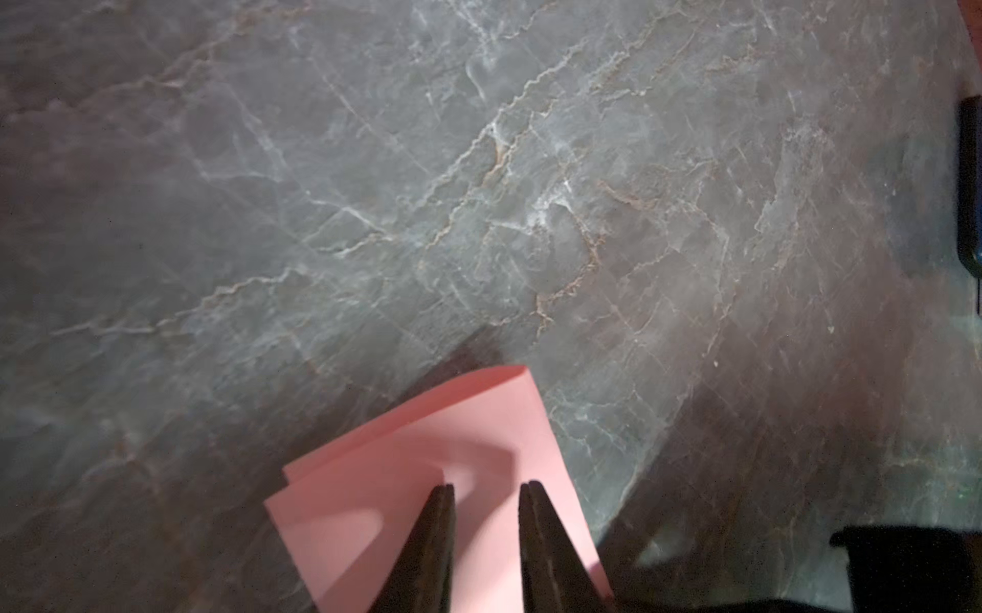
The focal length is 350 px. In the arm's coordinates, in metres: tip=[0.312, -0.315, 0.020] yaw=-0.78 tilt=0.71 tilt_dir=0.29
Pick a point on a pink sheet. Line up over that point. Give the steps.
Pink sheet: pixel (472, 437)
Spot straight below the gripper: (486, 496)
Gap right in the image: about -0.006 m
Gap up in the image: about 0.016 m
Image right, in the arm's axes = (cos(yaw), sin(yaw)) = (cos(-0.78), sin(-0.78)) = (0.711, -0.703)
Image up, in the arm's axes = (-sin(yaw), cos(yaw)) = (0.703, 0.711)
Move = gap right * image right + gap up * image up = -0.006 * (0.711, -0.703) + 0.016 * (0.703, 0.711) = (0.007, 0.016) m
Target = tip + move = (0.312, -0.315) + (0.007, 0.016) = (0.319, -0.299) m
Length of the move = sqrt(0.007^2 + 0.016^2) = 0.017 m
Already lined up (within 0.02 m)? 0.017 < 0.02, so yes
